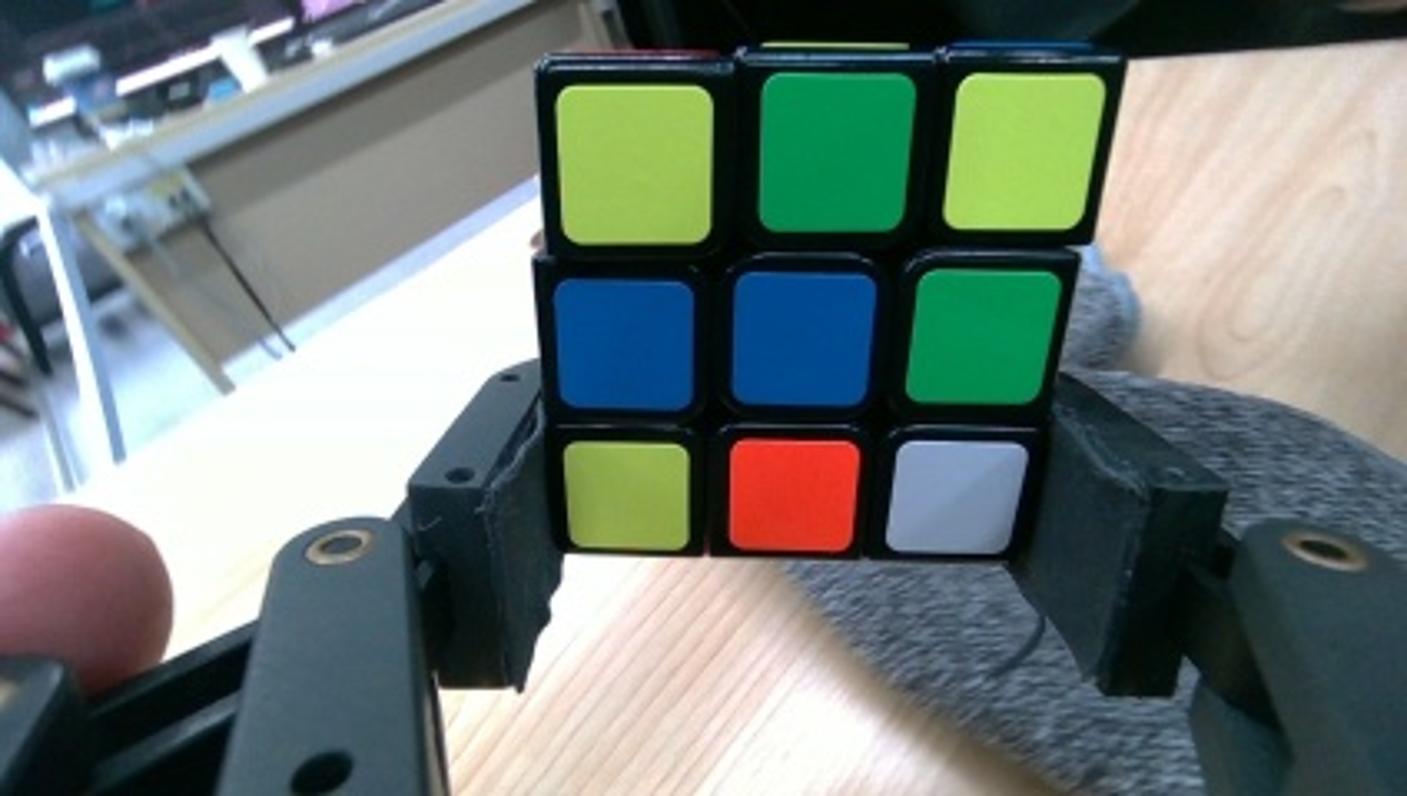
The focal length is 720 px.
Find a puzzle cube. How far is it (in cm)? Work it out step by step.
Position in the image: (804, 326)
Opposite edges: (538, 294), (1069, 303)
Span in the image = √((1069 − 538)² + (303 − 294)²) = 531 px
Actual span ≈ 5.9 cm
Depth = focal length × actual span / span in the image = 720 × 5.9 / 531 = 8.0 cm
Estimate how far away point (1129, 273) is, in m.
0.272
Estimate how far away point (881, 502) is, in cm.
8.7
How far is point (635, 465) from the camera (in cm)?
8.7
